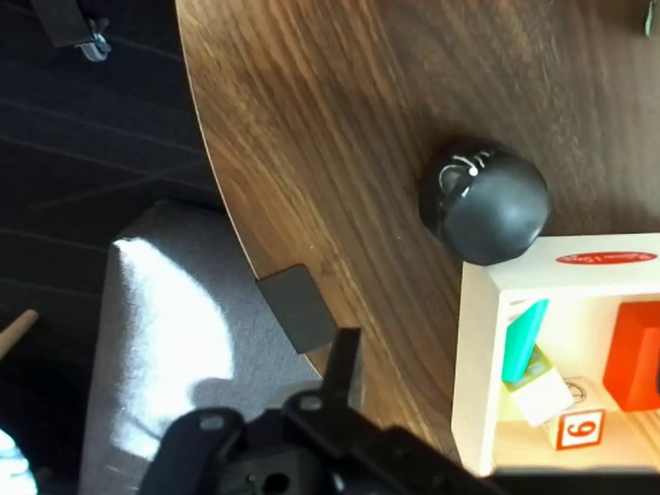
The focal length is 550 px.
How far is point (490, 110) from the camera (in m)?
0.268
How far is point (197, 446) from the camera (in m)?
0.099
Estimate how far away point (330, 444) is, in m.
0.100
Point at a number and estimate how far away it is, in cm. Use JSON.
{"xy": [581, 430], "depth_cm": 31.4}
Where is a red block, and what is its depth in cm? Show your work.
Position in the image: (630, 354)
Edges: (630, 411), (657, 301)
Size in the image = sqrt((657 - 630)**2 + (411 - 301)**2) = 113 px
True size ~ 6.6 cm
Distance = focal length * true size / size in the image = 550 * 6.6 / 113 = 32.1 cm
